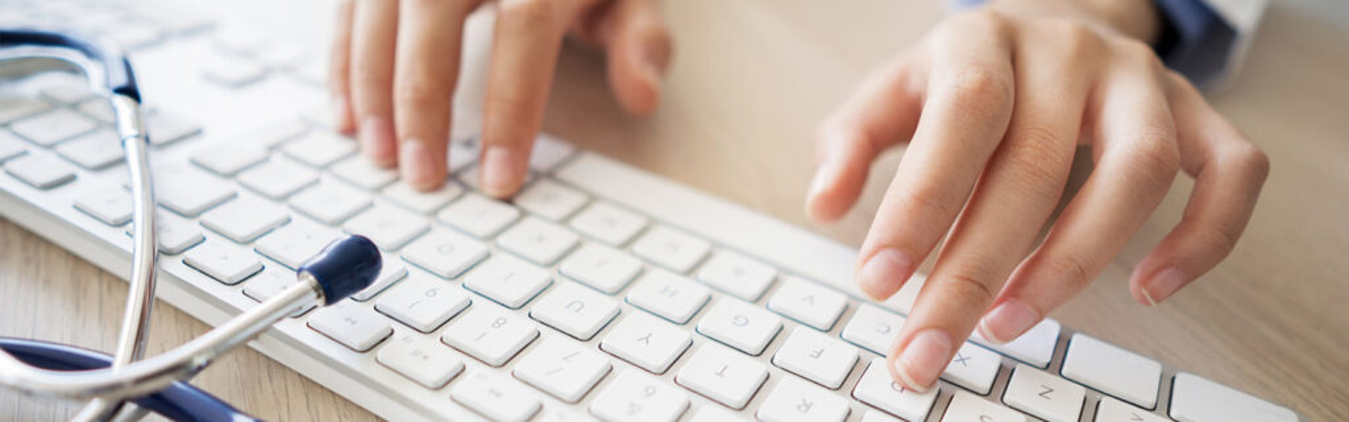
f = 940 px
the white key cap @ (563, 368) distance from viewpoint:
16.4 centimeters
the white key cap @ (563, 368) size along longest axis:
1.6 centimeters
